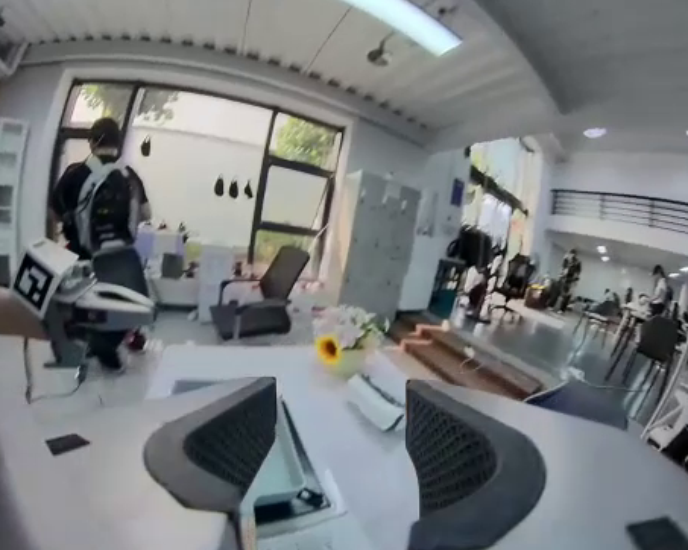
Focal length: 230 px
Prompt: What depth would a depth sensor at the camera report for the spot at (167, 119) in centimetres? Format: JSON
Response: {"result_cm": 198}

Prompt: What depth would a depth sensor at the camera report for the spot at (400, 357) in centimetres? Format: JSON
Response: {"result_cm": 229}

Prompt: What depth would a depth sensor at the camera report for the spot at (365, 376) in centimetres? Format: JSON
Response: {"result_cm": 54}

